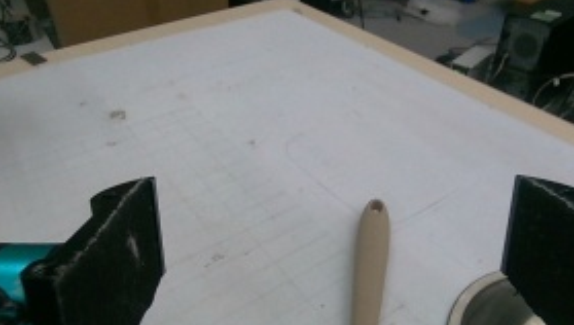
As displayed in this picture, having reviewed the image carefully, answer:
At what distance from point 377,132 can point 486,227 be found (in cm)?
14.6

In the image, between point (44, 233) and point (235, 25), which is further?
point (235, 25)

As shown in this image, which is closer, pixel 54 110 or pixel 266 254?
pixel 266 254

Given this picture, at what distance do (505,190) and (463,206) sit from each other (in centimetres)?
4.6

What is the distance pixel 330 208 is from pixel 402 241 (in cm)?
6.2

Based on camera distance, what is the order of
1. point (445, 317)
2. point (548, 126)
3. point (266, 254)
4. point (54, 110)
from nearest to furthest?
point (445, 317) < point (266, 254) < point (548, 126) < point (54, 110)

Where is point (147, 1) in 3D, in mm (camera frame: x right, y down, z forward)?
(-586, -675, 1902)

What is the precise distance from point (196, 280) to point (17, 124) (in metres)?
0.30

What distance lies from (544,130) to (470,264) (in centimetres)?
21.3

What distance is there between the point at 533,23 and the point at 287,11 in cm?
116.0

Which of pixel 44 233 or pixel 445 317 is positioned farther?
pixel 44 233

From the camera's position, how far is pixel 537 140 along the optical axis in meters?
0.43

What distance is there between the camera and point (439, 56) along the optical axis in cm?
210.8

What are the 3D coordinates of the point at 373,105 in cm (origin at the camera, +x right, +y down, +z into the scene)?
(9.4, -6.1, 48.9)

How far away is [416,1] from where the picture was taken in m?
2.63

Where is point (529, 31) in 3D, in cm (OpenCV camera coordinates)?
(82.5, -44.3, 153.5)

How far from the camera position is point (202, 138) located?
1.449 feet

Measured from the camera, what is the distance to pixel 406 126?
453 mm

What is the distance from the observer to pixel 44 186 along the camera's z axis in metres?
0.39

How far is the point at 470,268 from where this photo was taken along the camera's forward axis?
0.31 metres

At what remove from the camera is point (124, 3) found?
1.87m

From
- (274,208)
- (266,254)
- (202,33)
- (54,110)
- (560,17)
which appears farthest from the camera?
(560,17)

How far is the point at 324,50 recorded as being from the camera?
608mm
